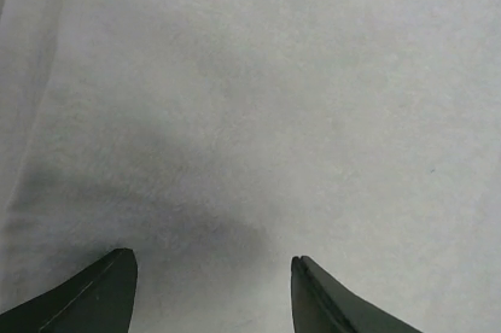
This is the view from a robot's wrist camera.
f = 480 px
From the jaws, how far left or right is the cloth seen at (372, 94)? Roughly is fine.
0.06 m right
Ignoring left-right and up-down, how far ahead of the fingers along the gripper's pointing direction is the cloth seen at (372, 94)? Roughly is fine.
0.07 m
